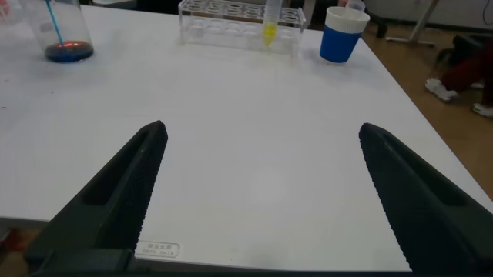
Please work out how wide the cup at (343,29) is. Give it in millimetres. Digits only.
64
